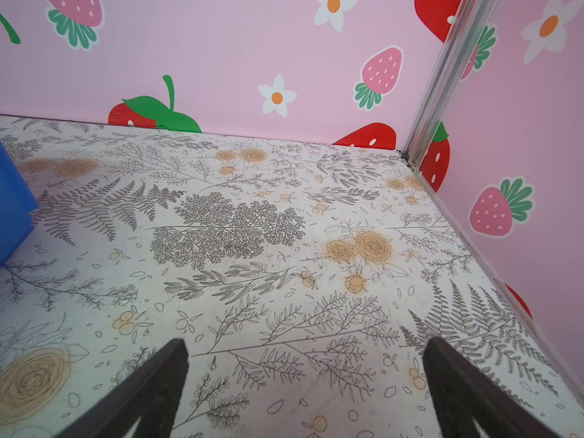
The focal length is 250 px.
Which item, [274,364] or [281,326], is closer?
[274,364]

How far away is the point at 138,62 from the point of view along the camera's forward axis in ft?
1.258

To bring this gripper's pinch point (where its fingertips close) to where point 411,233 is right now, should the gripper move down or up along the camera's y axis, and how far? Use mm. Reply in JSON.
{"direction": "up", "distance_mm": 33}

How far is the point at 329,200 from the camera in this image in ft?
1.055

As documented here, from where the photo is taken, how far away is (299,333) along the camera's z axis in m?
0.197

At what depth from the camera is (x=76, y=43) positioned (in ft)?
1.205

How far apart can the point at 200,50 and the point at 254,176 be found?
0.681ft

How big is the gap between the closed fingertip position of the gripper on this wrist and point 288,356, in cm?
10.0

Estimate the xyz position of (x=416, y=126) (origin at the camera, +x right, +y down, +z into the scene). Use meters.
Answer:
(0.237, -0.165, 0.452)

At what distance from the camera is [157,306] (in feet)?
0.663

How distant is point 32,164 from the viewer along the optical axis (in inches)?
12.23

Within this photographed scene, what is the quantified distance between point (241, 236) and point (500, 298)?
0.887 feet

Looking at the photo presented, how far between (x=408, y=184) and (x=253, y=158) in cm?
24.0

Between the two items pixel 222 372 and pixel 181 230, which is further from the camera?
pixel 181 230

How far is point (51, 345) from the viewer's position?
0.581ft

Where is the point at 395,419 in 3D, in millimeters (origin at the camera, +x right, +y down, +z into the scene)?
(69, 124, 162)

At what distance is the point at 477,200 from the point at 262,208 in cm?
31.2

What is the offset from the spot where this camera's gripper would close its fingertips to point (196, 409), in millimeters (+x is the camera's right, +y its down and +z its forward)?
(-63, 62, 63)

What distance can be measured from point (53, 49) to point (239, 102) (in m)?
0.264

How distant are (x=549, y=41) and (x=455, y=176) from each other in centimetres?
18.3

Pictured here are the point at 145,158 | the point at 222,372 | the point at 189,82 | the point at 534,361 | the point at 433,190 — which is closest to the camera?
the point at 222,372

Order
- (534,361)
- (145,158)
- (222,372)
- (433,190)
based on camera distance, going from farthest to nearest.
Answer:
(433,190) > (145,158) > (534,361) > (222,372)

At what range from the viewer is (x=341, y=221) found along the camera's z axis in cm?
29.4

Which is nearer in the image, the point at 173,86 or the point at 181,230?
the point at 181,230

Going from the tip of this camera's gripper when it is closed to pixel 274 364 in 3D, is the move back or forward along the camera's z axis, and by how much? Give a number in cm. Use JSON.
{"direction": "forward", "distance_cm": 8.4}

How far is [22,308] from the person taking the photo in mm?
193

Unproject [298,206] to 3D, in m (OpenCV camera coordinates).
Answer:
(0.009, -0.016, 0.307)
